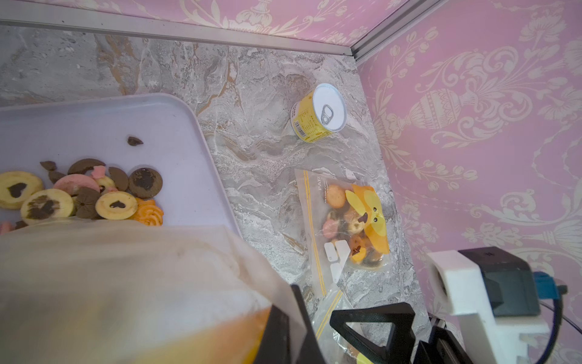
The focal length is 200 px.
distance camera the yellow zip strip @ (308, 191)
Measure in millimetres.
346 mm

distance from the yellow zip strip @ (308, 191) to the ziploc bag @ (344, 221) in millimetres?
83 mm

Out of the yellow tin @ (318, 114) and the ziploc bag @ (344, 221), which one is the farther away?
The ziploc bag

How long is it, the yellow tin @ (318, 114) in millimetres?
94 mm

